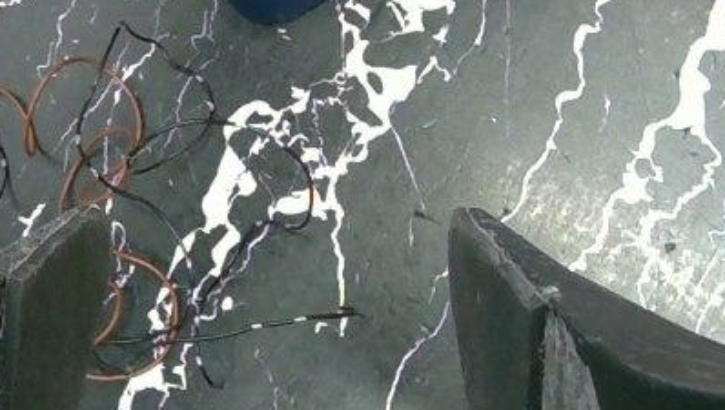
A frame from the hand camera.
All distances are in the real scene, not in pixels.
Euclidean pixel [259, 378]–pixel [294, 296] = 3.0 centimetres.
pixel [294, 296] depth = 27.8 centimetres.
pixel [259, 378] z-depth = 27.6 centimetres.
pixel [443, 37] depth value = 28.0 centimetres.
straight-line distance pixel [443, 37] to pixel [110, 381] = 17.3 centimetres.
